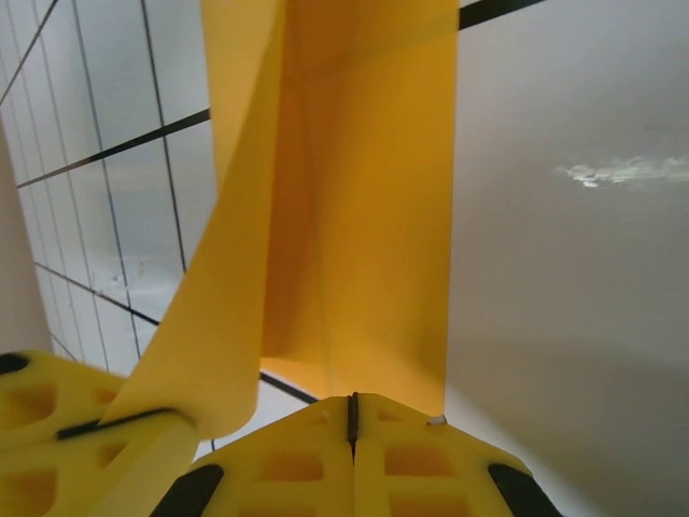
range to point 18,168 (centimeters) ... 51
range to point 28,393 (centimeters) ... 9
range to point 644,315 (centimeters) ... 7
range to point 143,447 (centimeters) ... 9
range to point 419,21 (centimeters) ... 9
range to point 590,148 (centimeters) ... 7
